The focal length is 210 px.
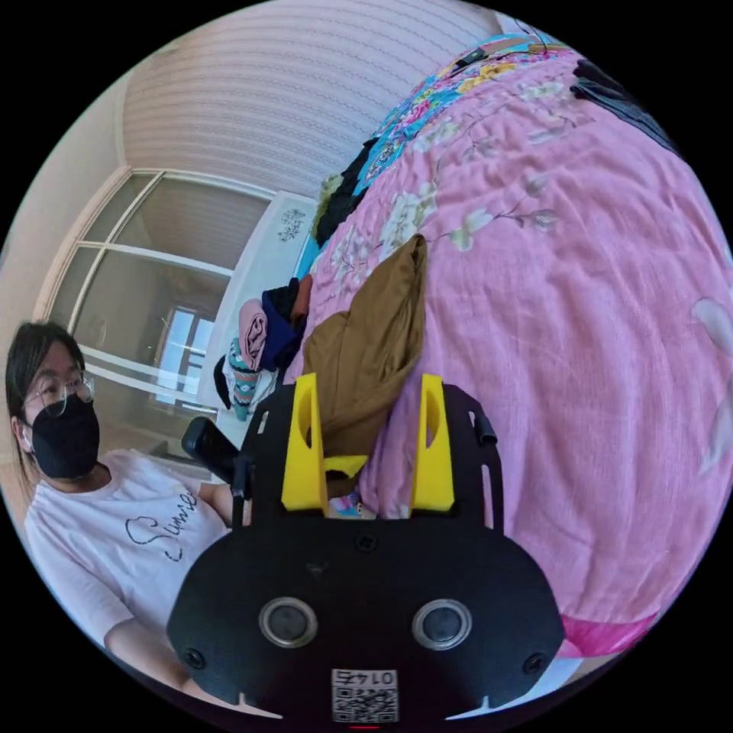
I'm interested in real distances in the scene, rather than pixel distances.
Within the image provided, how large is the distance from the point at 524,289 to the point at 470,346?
2.86 inches

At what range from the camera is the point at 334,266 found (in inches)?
29.48

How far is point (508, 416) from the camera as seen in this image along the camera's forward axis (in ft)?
0.472

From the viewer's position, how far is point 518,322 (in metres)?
0.147

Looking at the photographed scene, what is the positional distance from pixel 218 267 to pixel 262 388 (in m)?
1.403

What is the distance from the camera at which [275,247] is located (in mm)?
1711

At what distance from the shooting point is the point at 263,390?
44.85 inches

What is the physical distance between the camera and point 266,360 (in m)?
0.961

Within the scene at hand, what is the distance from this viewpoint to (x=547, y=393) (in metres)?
0.120

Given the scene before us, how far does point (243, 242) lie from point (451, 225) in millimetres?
2247

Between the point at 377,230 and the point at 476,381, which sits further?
the point at 377,230

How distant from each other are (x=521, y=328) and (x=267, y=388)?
1.234m

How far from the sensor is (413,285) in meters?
0.270

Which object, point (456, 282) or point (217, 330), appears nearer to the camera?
point (456, 282)

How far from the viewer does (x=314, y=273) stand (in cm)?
105.6

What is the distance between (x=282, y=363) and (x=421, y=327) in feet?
2.967

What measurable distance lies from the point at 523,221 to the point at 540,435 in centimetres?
20.1

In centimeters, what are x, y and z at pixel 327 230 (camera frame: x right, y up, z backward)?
(-21.0, 83.1, -108.6)

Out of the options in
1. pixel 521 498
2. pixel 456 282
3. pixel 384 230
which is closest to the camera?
pixel 521 498

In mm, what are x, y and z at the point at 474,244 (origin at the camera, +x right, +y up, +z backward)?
(125, 145, -197)

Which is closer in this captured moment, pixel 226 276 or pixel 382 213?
pixel 382 213

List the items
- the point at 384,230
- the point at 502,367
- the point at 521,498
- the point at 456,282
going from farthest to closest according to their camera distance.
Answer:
1. the point at 384,230
2. the point at 456,282
3. the point at 502,367
4. the point at 521,498

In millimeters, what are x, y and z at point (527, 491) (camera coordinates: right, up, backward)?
(119, -86, -114)
